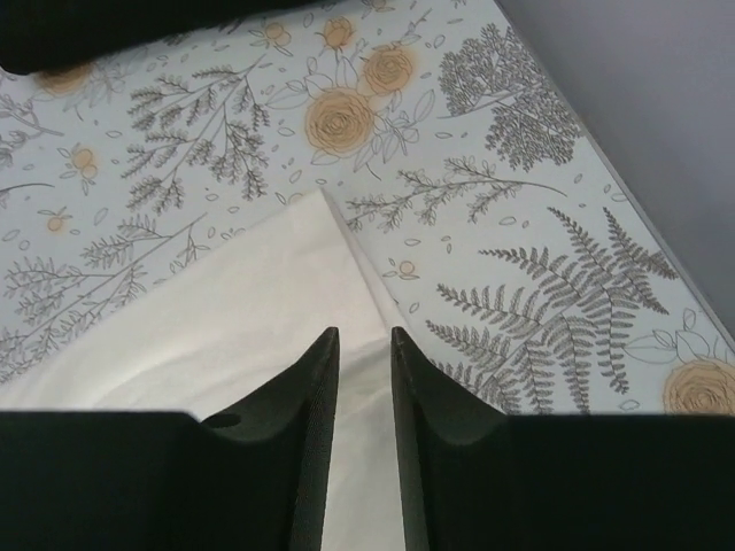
Looking through the camera, point <355, 100> is about 25.6 cm away.
Depth comparison of point <710, 69> and point <632, 284>: the farther is point <632, 284>.
Looking at point <114, 47> and point <641, 173>, the one further back is point <114, 47>.
From the lens, point <275, 180> is about 25.4 cm away.
The distance between the lens and point <192, 363> is 24.5 cm.
The 3D distance between point <641, 173> and point <710, 69> comes to 5.9 cm.
Between point <114, 47> and point <355, 100>, the distance is 15.1 cm.
